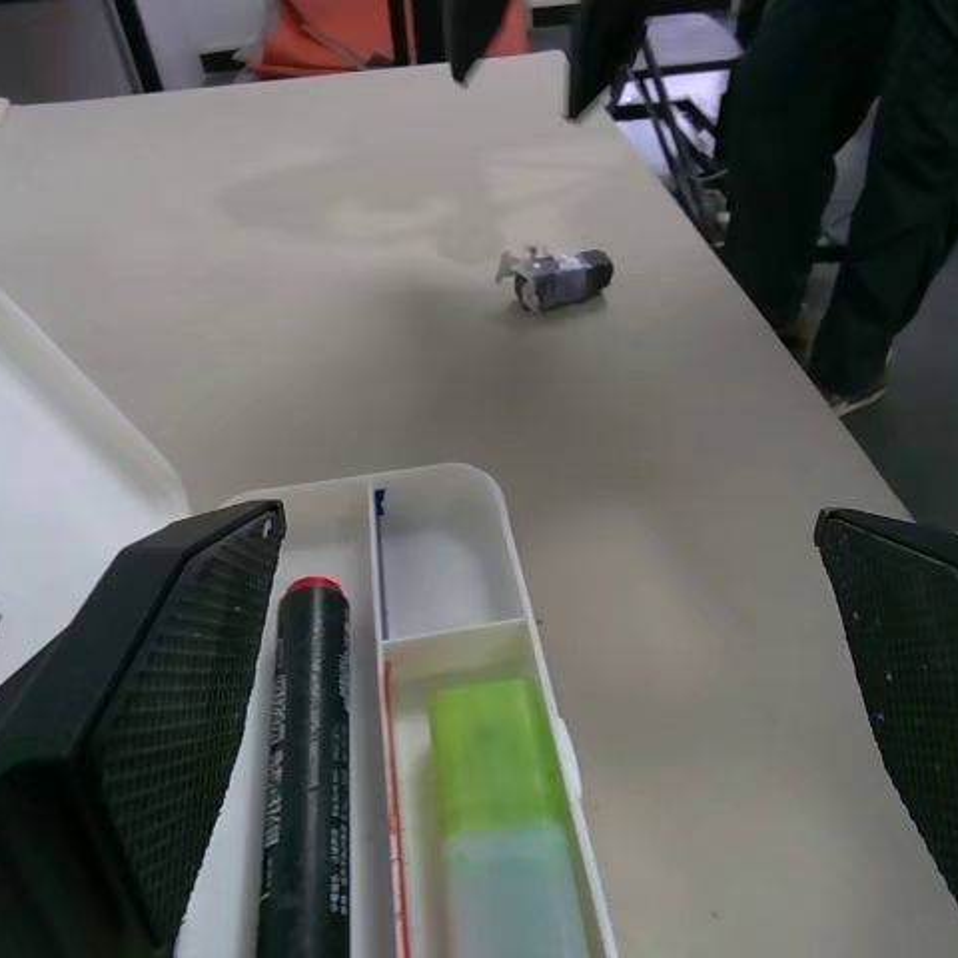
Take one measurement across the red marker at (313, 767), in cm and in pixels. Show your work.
Actual size ≈ 1.9 cm
Opposite edges: (268, 767), (348, 767)
Size in pixels = 348 − 268 = 80 px
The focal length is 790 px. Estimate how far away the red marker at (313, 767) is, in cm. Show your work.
Distance = focal length × actual size / size in pixels = 790 × 1.9 / 80 = 18.8 cm
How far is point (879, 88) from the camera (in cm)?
97.7
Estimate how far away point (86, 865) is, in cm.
6.1
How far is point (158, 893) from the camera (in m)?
0.067
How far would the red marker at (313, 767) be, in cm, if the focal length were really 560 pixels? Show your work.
Distance = focal length × actual size / size in pixels = 560 × 1.9 / 80 = 13.3 cm
